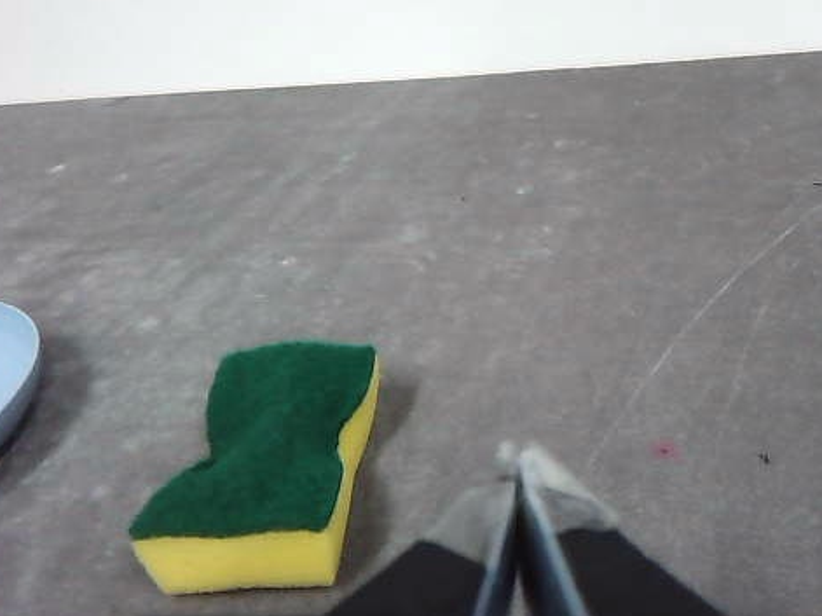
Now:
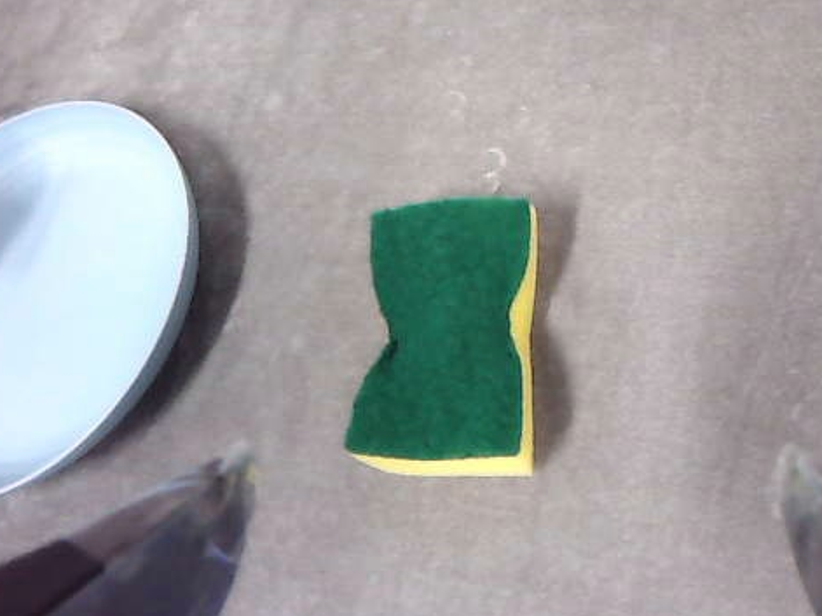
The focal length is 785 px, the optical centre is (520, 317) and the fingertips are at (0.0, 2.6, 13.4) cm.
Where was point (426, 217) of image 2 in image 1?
[277, 352]
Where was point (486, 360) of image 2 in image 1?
[308, 457]
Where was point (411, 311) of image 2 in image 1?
[240, 423]
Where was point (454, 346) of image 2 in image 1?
[279, 440]
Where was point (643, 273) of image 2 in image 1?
[472, 430]
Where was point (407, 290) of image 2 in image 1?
[242, 405]
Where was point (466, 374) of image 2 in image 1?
[286, 462]
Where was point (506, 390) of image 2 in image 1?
[325, 478]
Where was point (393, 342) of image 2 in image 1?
[212, 459]
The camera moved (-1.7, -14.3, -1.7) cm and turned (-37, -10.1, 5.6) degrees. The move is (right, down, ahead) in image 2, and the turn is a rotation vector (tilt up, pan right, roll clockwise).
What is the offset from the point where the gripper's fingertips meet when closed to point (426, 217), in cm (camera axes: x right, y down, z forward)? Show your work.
Same point in image 1: (277, 352)
Lens distortion: small
Without the rotation = (277, 352) rotated by (37, 10.1, -5.6) degrees = (372, -187)
Parallax in y = -187 - 217 = -404 px
Pixels from centre = -187 - 317 = -504 px
Depth = (focal length * move down - pixels from centre * move ahead) / parallax = (785 * (-14.3) - (-504) * (-1.7)) / (-404) = (-11225.5 - 856.8) / (-404) = -12082.3 / (-404) = 29.9 cm
Right of the camera = (x - centre x) * depth / focal length = (426 - 520) * 29.9 / 785 = -3.6 cm
Down from the camera = (y - centre y) * depth / focal length = (217 - 317) * 29.9 / 785 = -3.8 cm
From the fingertips = (right, down, depth) - fingertips = (-3.6, -3.8, 29.9) - (0.0, 2.6, 13.4) = (-3.6, -6.4, 16.5) cm
Between the fingers? no
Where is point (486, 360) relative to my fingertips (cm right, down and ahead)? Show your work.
Same point in image 1: (308, 457)
Lens distortion: small
Without the rotation = (308, 457) rotated by (37, 10.1, -5.6) degrees = (432, -62)
Parallax in y = -62 - 360 = -422 px
Pixels from centre = -62 - 317 = -379 px
Depth = (focal length * move down - pixels from centre * move ahead) / parallax = (785 * (-14.3) - (-379) * (-1.7)) / (-422) = (-11225.5 - 644.3) / (-422) = -11869.8 / (-422) = 28.1 cm
Right of the camera = (x - centre x) * depth / focal length = (486 - 520) * 28.1 / 785 = -1.2 cm
Down from the camera = (y - centre y) * depth / focal length = (360 - 317) * 28.1 / 785 = 1.5 cm
From the fingertips = (right, down, depth) - fingertips = (-1.2, 1.5, 28.1) - (0.0, 2.6, 13.4) = (-1.2, -1.1, 14.7) cm
Between the fingers? no
